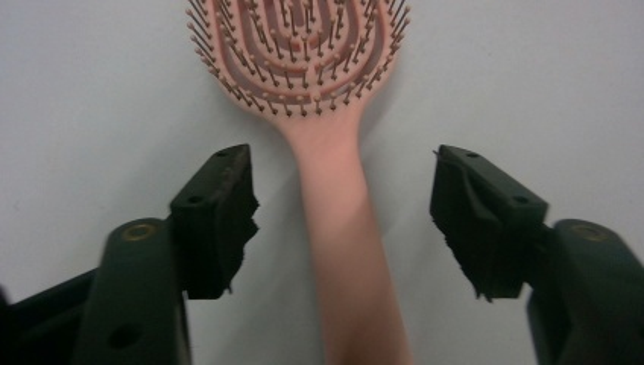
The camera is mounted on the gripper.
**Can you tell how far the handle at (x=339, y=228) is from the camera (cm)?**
~9.7cm.

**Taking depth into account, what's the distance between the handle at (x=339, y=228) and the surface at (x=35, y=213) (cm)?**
~12.5cm.

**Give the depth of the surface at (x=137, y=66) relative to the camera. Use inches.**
~5.3in.

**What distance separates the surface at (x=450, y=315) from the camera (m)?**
~0.128m.

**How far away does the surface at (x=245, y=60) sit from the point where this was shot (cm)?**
~11.2cm.

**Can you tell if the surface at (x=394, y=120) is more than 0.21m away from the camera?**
No.

